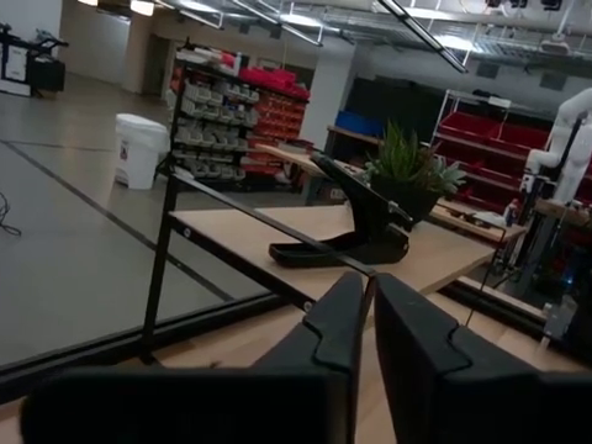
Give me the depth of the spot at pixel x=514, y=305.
The depth is 0.73 metres.
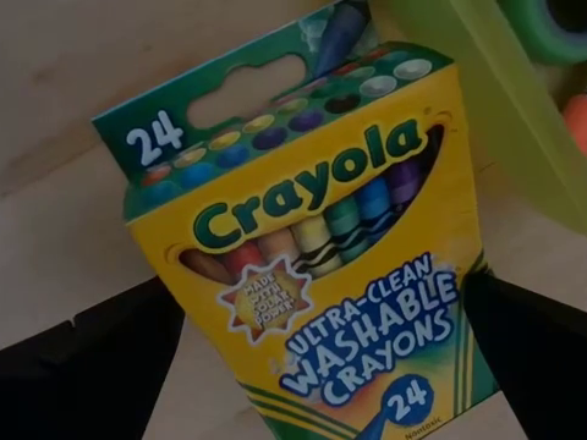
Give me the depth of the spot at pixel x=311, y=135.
The depth is 0.07 metres.
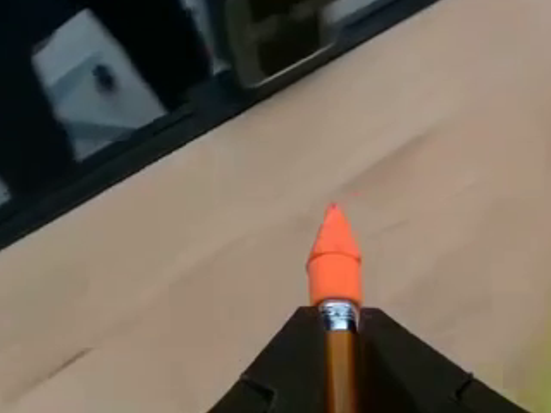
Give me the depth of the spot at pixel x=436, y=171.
The depth is 0.20 metres.
